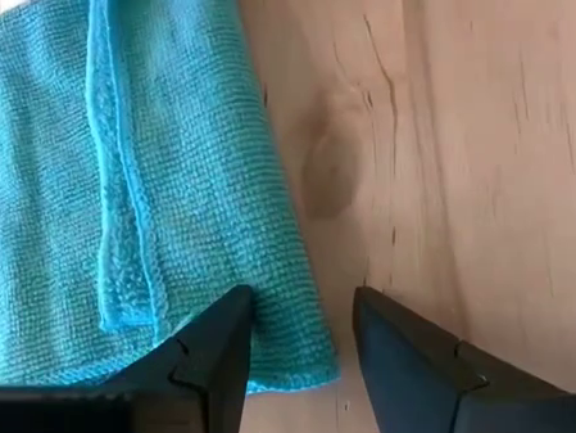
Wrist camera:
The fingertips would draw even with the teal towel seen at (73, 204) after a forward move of 3 cm.
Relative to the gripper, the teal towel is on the left.
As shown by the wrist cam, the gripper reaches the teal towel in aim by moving up.
